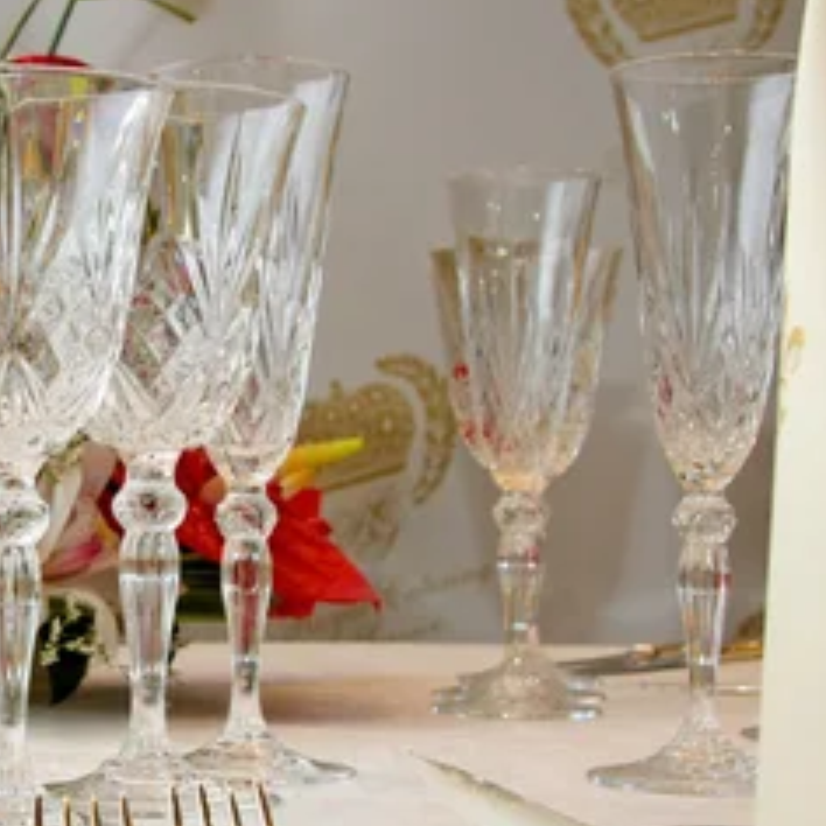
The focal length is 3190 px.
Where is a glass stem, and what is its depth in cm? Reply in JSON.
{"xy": [12, 621], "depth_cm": 88.1}
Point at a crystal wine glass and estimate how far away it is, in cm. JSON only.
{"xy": [8, 327], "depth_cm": 87.3}
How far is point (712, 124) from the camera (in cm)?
96.8
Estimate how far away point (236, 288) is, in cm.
95.1
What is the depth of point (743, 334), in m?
0.998
